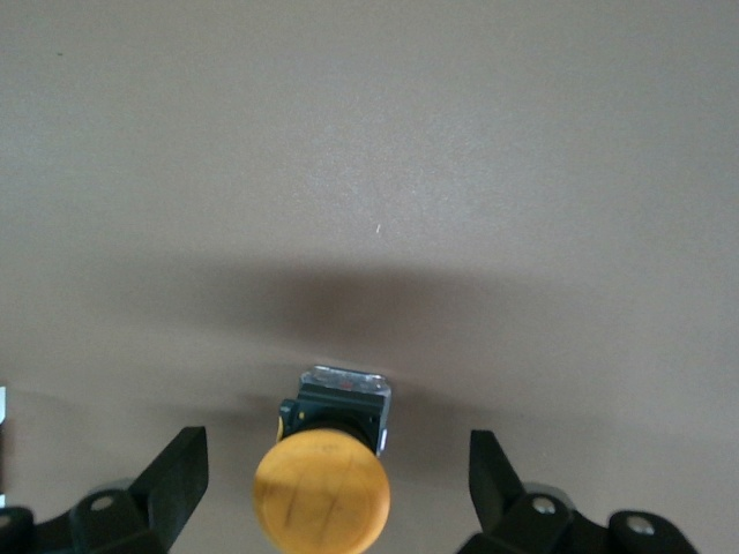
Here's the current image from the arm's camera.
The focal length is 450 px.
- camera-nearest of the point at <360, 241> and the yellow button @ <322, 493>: yellow button @ <322, 493>
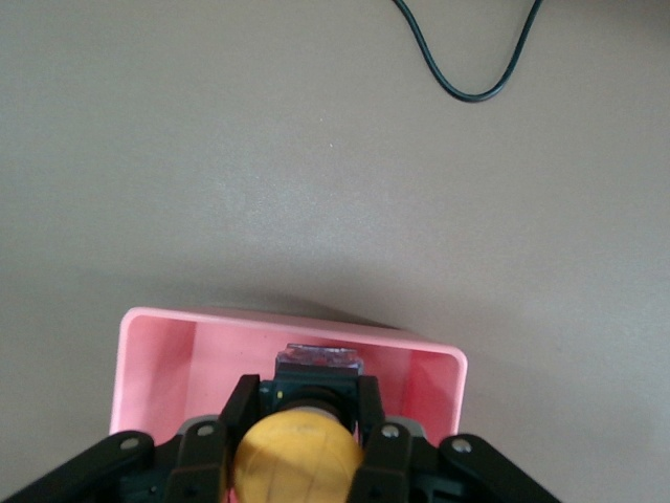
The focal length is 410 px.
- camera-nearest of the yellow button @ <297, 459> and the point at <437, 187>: yellow button @ <297, 459>
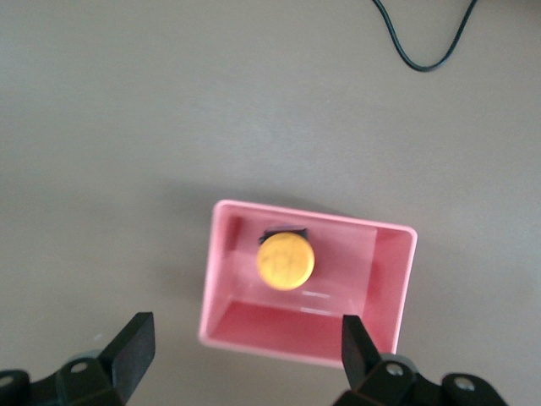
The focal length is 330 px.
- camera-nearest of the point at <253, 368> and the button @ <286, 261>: button @ <286, 261>
